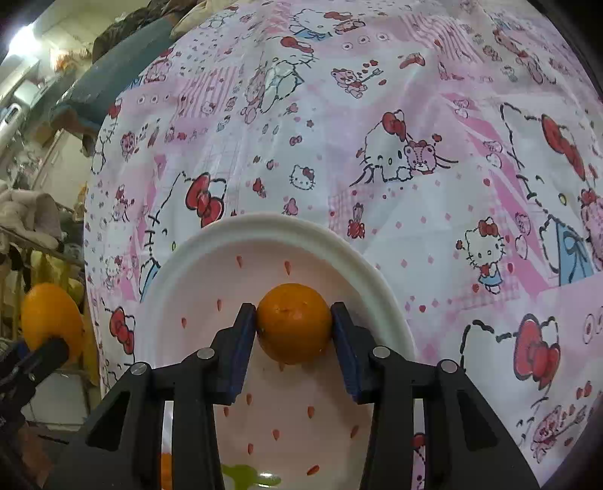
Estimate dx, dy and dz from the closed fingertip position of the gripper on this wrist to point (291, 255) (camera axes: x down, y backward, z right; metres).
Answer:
(-0.034, -0.007, -0.002)

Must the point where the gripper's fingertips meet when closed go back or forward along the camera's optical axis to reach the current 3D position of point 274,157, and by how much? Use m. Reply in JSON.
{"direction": "forward", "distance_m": 0.028}

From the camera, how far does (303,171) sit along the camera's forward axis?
0.150 m

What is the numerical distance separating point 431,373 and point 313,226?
92 millimetres

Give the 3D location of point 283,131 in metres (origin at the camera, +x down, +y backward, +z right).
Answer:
(-0.089, -0.157, -0.007)

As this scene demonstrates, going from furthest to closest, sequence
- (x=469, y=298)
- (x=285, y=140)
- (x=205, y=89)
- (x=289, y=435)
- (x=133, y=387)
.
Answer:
(x=205, y=89) > (x=285, y=140) > (x=289, y=435) > (x=469, y=298) > (x=133, y=387)

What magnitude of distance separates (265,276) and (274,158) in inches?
3.29

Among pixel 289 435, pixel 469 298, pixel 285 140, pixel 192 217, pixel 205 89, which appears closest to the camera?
pixel 469 298

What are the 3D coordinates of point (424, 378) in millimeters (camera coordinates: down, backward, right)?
(44, -63, 46)

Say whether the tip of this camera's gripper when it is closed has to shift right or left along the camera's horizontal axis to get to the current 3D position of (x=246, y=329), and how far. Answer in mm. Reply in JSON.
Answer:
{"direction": "left", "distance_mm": 21}

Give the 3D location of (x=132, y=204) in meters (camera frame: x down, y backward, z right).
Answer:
(-0.055, -0.223, -0.189)

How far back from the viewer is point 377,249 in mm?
125

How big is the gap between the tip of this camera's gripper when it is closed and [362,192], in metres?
0.084

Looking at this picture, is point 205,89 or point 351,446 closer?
point 351,446

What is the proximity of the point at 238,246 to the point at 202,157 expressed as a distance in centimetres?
11.9

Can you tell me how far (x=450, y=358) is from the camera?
0.086m

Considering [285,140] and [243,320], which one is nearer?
[243,320]

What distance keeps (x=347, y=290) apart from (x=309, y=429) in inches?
3.55

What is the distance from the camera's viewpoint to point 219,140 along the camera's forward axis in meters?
0.206

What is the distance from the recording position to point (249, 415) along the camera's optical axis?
0.128 m

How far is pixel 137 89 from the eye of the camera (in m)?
0.239

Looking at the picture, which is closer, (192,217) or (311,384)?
(311,384)

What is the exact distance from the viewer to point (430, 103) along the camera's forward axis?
12.9 cm

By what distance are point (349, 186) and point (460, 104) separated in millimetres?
121

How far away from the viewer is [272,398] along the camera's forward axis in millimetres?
128

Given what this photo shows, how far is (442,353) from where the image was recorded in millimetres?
90

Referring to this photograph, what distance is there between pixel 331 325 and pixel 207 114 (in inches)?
10.30
